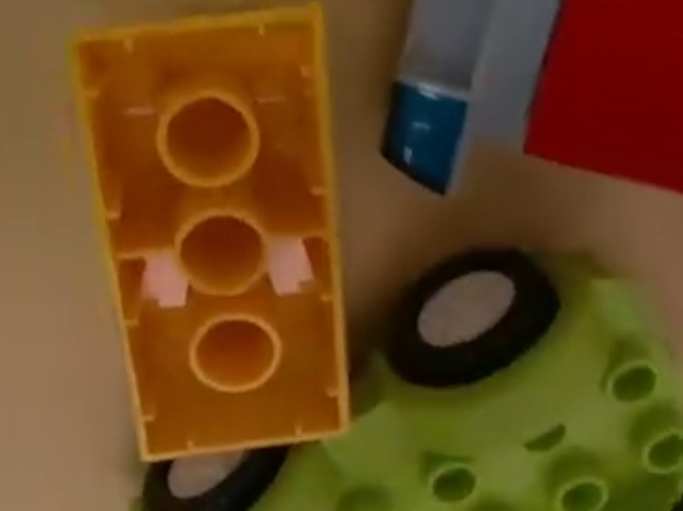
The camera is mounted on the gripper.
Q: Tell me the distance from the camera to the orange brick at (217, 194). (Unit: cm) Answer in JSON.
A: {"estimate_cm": 11.5}
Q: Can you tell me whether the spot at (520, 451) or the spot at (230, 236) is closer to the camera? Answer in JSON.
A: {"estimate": "spot at (230, 236)"}
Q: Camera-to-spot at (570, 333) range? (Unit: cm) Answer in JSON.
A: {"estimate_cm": 13.2}
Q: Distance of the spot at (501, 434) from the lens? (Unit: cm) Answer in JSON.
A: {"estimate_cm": 13.5}
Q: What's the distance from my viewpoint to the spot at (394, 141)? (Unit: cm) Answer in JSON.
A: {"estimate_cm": 12.7}
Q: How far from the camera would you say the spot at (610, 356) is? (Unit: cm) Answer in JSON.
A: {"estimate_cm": 13.6}
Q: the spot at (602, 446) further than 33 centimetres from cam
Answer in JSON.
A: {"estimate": false}
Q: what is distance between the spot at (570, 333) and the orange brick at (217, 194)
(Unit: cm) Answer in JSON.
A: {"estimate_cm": 6.0}
